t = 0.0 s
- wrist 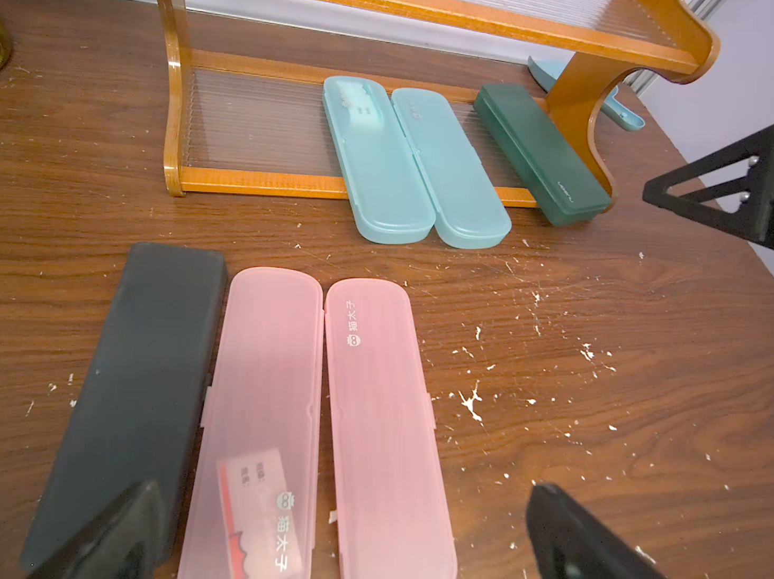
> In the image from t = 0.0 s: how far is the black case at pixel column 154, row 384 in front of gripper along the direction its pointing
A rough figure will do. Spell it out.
eleven centimetres
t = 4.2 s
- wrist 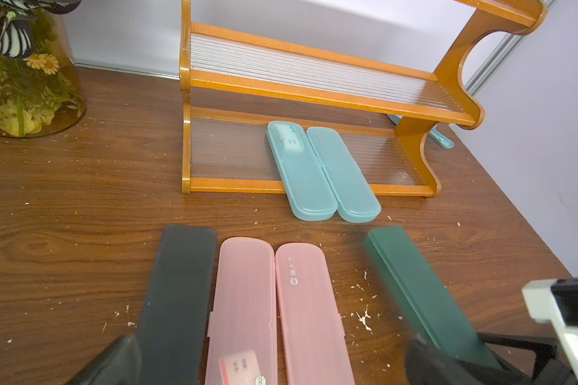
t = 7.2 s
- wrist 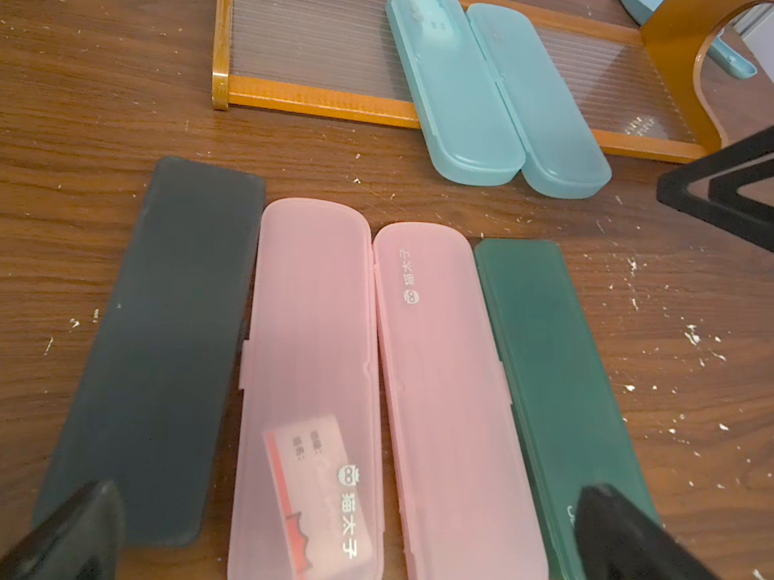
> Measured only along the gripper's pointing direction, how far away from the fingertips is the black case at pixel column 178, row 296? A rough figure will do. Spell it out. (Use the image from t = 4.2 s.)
fourteen centimetres
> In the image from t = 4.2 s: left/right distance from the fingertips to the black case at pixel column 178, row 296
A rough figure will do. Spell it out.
left by eleven centimetres
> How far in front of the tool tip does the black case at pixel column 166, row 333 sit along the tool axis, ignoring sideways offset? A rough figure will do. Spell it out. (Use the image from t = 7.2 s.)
twelve centimetres
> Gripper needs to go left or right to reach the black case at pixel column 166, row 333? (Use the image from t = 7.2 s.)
left
